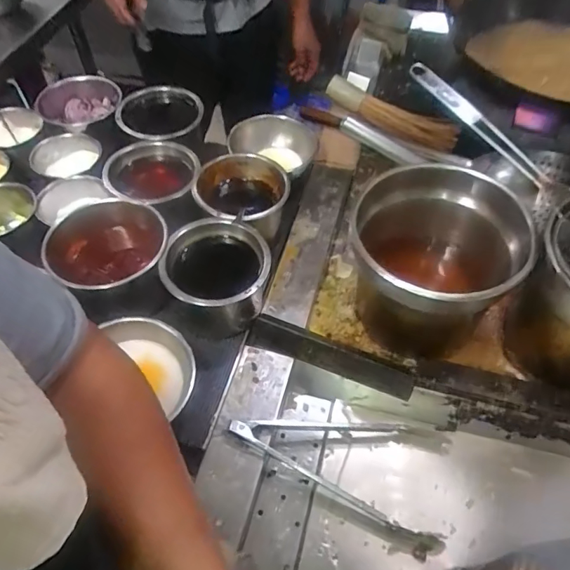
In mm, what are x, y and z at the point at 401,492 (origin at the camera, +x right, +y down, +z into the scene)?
(153, 272, 612)

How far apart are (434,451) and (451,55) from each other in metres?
0.85

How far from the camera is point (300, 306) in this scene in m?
0.74

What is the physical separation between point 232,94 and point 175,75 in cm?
18.5

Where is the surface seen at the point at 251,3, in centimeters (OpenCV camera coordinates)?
(-8.6, -72.6, 120.3)

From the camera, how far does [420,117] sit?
1.02 metres

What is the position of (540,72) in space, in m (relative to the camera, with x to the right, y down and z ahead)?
(0.559, -0.464, 1.021)

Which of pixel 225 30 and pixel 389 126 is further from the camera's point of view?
pixel 225 30

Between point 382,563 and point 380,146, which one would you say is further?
point 380,146

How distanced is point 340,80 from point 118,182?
1.843ft

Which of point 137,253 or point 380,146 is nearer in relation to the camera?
point 137,253

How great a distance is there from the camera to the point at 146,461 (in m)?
0.35

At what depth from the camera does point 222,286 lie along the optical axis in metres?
0.65

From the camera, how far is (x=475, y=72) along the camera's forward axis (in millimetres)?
954

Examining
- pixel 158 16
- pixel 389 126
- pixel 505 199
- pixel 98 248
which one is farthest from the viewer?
pixel 158 16

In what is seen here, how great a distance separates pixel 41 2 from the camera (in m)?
1.20

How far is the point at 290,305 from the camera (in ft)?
2.46

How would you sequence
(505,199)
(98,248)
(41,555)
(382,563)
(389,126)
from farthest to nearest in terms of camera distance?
(389,126)
(98,248)
(505,199)
(382,563)
(41,555)

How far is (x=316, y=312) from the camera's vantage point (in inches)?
29.62

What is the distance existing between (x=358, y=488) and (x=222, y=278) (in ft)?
1.10

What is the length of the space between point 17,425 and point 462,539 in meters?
0.55

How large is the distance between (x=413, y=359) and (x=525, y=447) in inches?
7.41

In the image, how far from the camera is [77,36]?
1353 mm
